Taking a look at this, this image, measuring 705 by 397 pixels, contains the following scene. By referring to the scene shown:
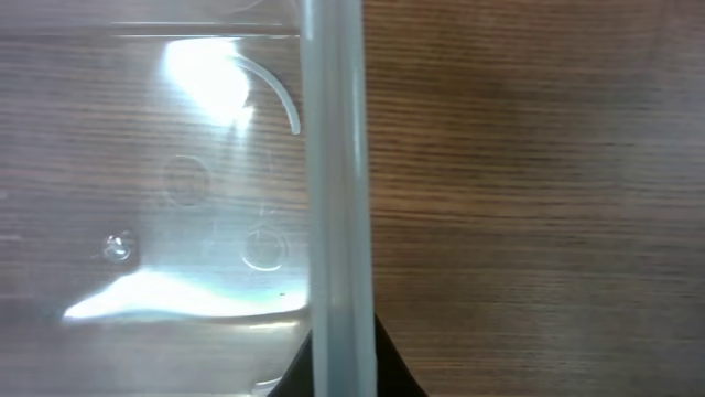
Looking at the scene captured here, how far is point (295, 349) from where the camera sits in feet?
0.523

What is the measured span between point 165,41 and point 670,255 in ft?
0.689

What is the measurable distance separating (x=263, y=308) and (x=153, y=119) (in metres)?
0.087

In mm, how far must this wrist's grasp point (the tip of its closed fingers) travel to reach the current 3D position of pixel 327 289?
59

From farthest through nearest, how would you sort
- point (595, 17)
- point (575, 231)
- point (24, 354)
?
point (24, 354) → point (575, 231) → point (595, 17)

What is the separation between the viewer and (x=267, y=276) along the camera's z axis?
0.149 m

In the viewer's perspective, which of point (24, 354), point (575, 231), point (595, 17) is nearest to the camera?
point (595, 17)

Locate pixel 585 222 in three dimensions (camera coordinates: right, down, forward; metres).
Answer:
(0.091, 0.009, 0.140)

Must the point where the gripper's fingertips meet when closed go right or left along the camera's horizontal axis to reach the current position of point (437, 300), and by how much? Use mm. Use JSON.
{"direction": "right", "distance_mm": 36}

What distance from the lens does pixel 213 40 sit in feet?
0.406

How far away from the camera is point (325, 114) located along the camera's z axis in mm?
132

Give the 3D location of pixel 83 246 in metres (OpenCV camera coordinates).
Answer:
(-0.113, 0.020, 0.147)

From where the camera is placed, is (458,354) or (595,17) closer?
(595,17)

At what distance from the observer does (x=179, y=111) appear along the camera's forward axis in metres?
0.131

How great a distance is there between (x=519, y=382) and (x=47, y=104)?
0.740 feet

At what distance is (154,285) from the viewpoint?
5.96 inches

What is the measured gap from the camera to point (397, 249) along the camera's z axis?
145 mm

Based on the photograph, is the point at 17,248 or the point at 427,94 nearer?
the point at 427,94

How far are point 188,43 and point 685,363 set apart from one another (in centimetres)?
24.3

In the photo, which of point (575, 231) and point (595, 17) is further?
point (575, 231)

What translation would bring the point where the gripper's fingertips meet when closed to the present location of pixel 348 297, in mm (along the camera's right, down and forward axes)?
(-2, 8, 59)

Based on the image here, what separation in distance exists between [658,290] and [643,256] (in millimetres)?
18

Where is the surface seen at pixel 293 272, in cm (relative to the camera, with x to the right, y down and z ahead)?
(-2.5, 3.0, 14.9)

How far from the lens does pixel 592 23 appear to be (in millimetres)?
120

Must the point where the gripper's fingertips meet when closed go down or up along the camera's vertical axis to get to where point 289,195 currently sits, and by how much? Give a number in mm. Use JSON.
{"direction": "up", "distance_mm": 35}

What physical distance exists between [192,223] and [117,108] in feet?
0.165

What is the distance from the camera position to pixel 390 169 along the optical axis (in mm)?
136
